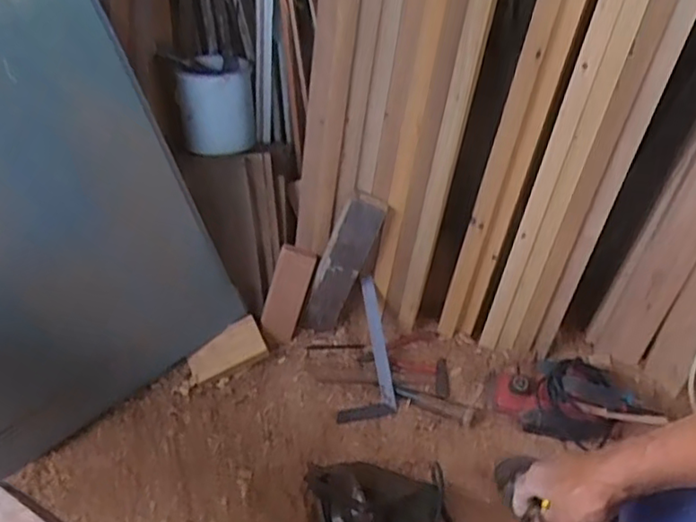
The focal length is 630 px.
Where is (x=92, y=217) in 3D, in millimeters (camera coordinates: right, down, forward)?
(-473, -81, 1173)

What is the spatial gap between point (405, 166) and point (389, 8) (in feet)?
1.073

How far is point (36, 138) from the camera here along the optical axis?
3.510ft

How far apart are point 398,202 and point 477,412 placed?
47.6 centimetres

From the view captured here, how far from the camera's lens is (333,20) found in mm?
1027

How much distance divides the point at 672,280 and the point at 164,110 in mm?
1134

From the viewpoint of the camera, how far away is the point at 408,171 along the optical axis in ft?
4.040

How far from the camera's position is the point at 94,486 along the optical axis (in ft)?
3.957

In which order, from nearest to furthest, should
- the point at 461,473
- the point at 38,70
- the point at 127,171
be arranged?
the point at 38,70 → the point at 127,171 → the point at 461,473

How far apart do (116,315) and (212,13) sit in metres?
0.699

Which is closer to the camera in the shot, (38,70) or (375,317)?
(38,70)

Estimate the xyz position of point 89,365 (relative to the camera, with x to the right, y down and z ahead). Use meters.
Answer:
(-0.515, 0.208, 1.260)

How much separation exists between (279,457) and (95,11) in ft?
2.862

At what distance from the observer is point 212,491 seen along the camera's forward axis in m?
1.242

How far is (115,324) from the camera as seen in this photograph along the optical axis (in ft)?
4.165

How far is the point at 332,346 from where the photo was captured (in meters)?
1.426

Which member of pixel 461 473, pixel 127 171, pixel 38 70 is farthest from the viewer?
pixel 461 473

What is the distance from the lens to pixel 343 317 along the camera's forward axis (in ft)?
4.629

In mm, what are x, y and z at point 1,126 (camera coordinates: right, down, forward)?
(-568, -220, 1037)

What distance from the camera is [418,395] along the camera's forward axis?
1370 millimetres

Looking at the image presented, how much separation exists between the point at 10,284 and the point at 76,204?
0.185 meters

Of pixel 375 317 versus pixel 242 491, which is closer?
pixel 242 491
